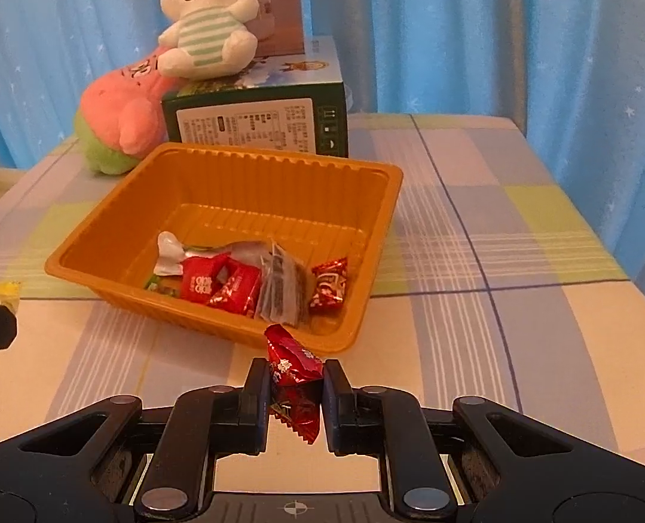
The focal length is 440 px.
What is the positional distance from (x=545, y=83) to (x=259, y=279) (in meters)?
0.625

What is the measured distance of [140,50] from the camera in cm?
79.1

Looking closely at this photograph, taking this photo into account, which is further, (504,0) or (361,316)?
(504,0)

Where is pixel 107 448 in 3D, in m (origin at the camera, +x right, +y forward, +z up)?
(-0.037, 0.067, -0.033)

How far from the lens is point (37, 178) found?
23.62 inches

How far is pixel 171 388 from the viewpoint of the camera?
32.2 centimetres

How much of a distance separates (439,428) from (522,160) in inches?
22.24

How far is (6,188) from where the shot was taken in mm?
1032

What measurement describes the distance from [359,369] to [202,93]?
32.9 centimetres

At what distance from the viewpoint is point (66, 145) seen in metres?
0.687

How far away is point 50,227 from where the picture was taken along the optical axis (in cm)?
49.4

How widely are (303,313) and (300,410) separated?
22.2cm

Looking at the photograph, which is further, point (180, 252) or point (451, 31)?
point (451, 31)

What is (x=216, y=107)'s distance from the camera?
0.458 meters

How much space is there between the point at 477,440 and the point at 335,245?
1.184 ft

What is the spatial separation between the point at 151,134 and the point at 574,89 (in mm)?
705

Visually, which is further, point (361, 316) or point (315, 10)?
point (315, 10)

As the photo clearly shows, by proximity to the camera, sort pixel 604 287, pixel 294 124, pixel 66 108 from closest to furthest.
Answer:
pixel 604 287, pixel 294 124, pixel 66 108

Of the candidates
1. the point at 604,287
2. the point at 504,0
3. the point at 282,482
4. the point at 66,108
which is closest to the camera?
the point at 282,482

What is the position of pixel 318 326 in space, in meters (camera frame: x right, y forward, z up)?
(-0.003, 0.353, -0.051)

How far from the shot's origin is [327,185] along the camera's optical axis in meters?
0.432

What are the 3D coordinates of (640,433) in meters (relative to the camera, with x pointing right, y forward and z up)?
(0.244, 0.257, -0.129)

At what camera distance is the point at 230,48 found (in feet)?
1.405
